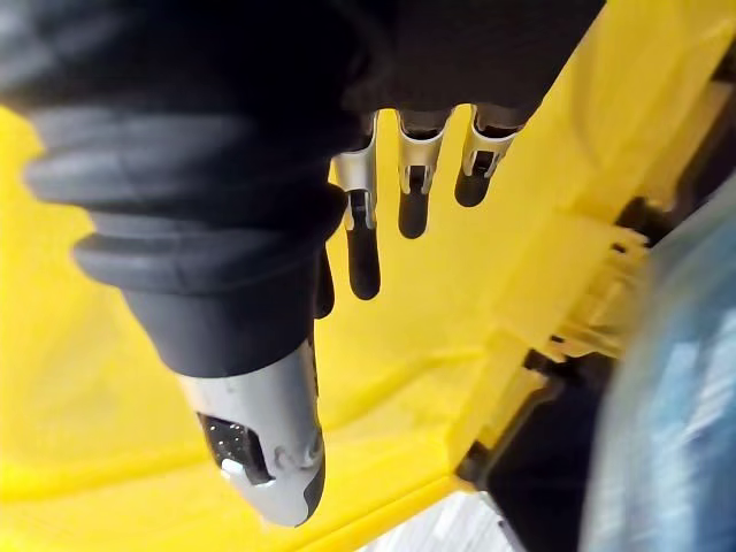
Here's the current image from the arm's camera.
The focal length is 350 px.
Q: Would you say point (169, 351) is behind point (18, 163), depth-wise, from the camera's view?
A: no
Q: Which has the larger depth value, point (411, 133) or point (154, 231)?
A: point (411, 133)
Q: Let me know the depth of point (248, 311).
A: 0.058 metres
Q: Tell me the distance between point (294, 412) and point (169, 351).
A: 0.027 metres
